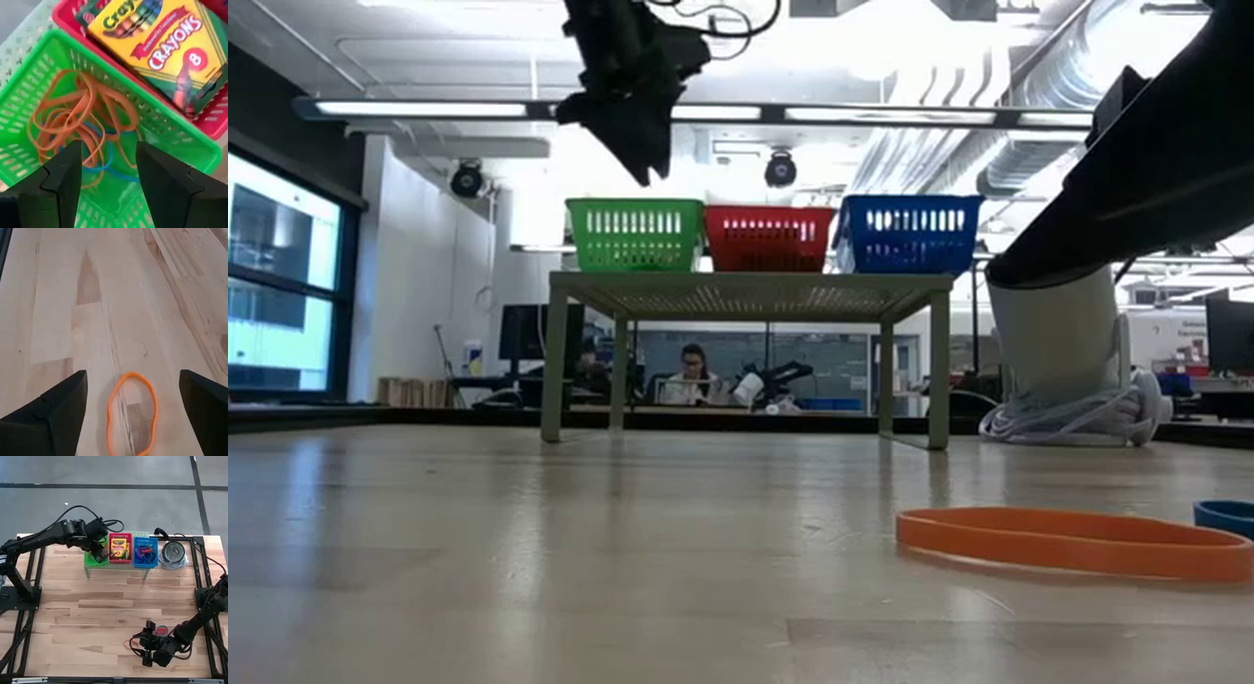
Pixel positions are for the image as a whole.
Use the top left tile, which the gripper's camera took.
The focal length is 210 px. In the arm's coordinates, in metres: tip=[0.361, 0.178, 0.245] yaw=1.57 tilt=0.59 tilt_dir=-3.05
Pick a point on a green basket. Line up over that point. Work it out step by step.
Green basket: pixel (18, 128)
Going straight down, the gripper lands at: (107, 159)
Error right in the picture ≈ -0.084 m
Error up in the picture ≈ 0.029 m
Picture right, in the arm's axes = (cos(yaw), sin(yaw)) = (cos(1.57), sin(1.57)) = (0.001, 1.000)
Picture up, in the arm's axes = (-sin(yaw), cos(yaw)) = (-1.000, 0.001)
Move = error right * picture right + error up * picture up = -0.084 * (0.001, 1.000) + 0.029 * (-1.000, 0.001) = (-0.029, -0.084) m
New position = tip + move = (0.361, 0.178) + (-0.029, -0.084) = (0.332, 0.094) m
Distance to move = sqrt((-0.029)^2 + (-0.084)^2) = 0.089 m
Lined up to begin with (within 0.02 m)? 0.089 >= 0.02, so no
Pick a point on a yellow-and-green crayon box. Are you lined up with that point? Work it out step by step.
Yellow-and-green crayon box: pixel (166, 38)
Going straight down, the gripper lands at: (107, 159)
Error right in the picture ≈ 0.045 m
Error up in the picture ≈ 0.087 m
Picture right, in the arm's axes = (cos(yaw), sin(yaw)) = (cos(1.57), sin(1.57)) = (0.001, 1.000)
Picture up, in the arm's axes = (-sin(yaw), cos(yaw)) = (-1.000, 0.001)
Move = error right * picture right + error up * picture up = 0.045 * (0.001, 1.000) + 0.087 * (-1.000, 0.001) = (-0.087, 0.045) m
New position = tip + move = (0.361, 0.178) + (-0.087, 0.045) = (0.274, 0.223) m
Distance to move = sqrt((-0.087)^2 + 0.045^2) = 0.098 m
Lined up (within 0.02 m)? 0.098 >= 0.02, so no
